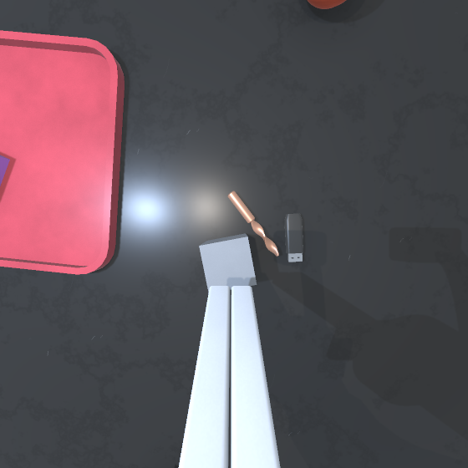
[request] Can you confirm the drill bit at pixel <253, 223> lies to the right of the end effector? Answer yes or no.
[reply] Yes
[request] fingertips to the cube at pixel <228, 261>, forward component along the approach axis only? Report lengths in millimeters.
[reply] Approx. 39 mm
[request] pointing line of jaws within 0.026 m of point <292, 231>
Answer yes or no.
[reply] No
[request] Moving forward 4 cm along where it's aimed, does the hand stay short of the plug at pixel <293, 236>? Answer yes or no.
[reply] Yes
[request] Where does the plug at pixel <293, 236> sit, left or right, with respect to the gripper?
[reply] Right
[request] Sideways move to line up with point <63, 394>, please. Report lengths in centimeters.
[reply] 19.2 cm left
